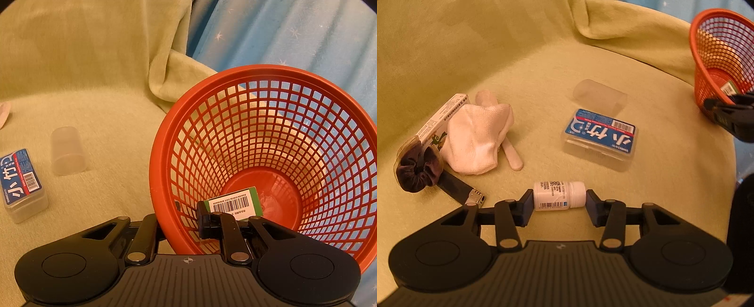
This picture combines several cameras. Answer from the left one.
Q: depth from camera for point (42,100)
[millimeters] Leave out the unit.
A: 384
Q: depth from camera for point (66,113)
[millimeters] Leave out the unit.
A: 399
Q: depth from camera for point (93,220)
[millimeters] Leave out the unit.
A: 275
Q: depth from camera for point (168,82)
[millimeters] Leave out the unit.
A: 577
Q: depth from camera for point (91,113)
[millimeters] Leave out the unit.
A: 439
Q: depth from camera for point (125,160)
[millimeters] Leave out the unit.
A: 398
